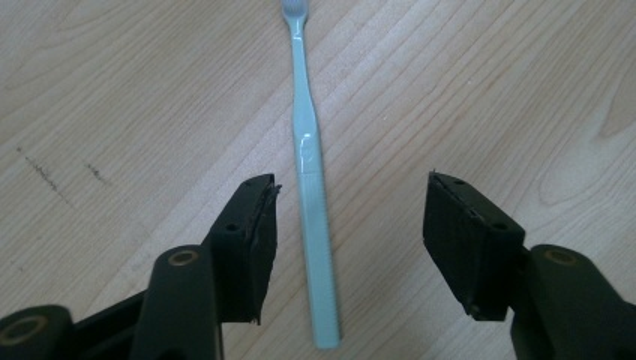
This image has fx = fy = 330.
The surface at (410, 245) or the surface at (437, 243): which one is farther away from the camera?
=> The surface at (410, 245).
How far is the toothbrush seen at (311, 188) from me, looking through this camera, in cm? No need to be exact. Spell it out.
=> Fifteen centimetres.
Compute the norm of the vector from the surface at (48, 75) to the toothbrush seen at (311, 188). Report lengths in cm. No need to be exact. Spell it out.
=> Fourteen centimetres.
